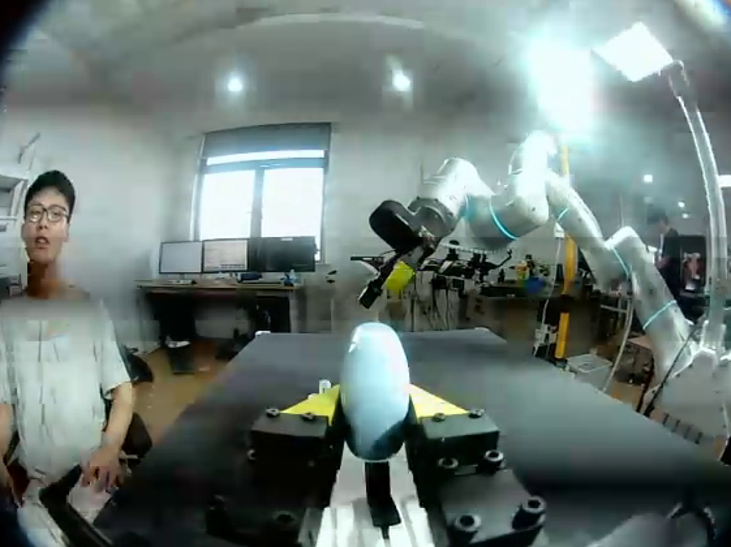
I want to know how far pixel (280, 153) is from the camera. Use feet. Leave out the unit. 9.2
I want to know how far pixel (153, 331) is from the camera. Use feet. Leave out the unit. 7.3
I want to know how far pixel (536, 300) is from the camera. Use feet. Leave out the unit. 5.1
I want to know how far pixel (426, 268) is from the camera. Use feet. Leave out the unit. 7.4
